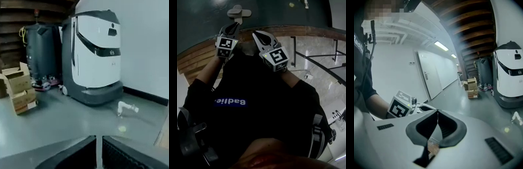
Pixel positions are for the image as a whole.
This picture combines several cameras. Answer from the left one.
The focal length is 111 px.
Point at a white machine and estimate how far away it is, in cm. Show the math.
Position in the image: (91, 59)
Endpoints: (90, 11), (93, 105)
Span in pixels = √((93 - 90)² + (105 - 11)²) = 94 px
Actual span ≈ 98.8 cm
Depth = focal length · actual span / span in pixels = 111 · 98.8 / 94 = 116.7 cm
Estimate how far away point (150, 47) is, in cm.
125.2
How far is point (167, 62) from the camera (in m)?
1.191
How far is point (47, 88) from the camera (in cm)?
160.6
